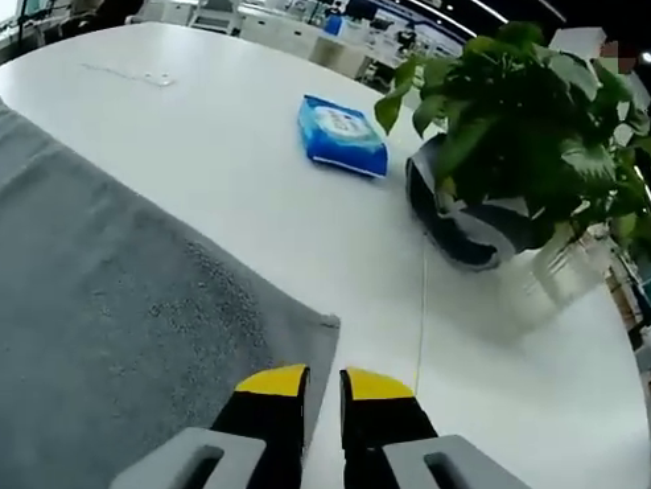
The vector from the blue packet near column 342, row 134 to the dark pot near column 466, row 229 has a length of 191 millimeters.
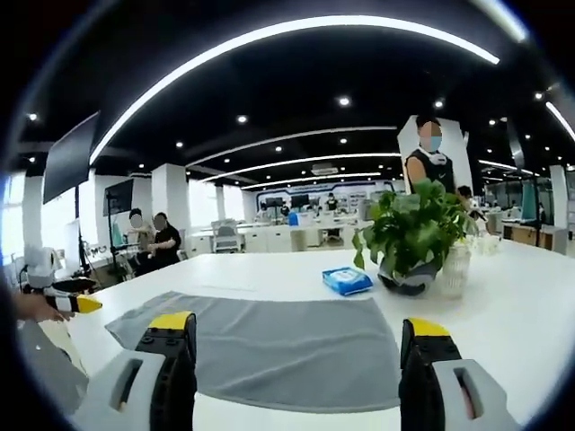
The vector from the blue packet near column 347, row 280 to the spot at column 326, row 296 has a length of 79 millimeters.
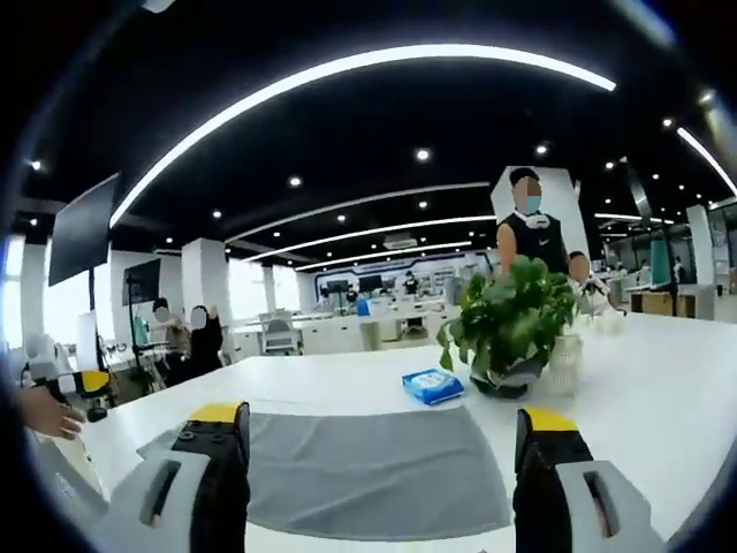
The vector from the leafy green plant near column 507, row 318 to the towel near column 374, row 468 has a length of 370 millimeters.
